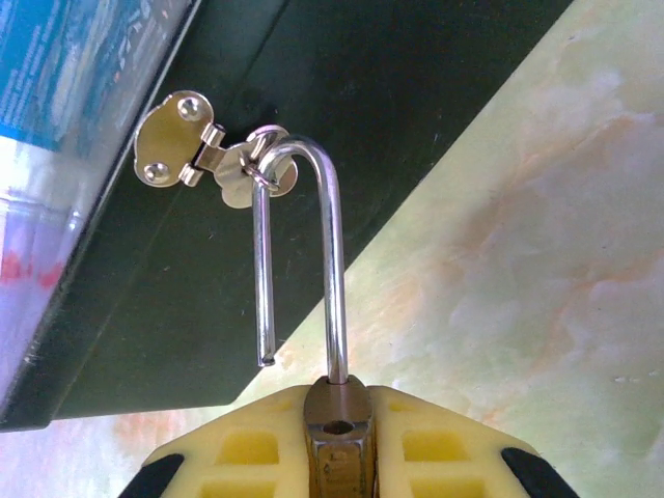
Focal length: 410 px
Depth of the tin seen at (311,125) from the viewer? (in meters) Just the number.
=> 0.10
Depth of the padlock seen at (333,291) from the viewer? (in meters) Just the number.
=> 0.08
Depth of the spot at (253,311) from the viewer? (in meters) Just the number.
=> 0.14
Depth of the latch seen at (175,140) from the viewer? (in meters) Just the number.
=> 0.08
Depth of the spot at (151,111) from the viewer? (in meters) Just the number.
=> 0.08
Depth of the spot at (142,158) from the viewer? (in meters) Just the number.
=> 0.08
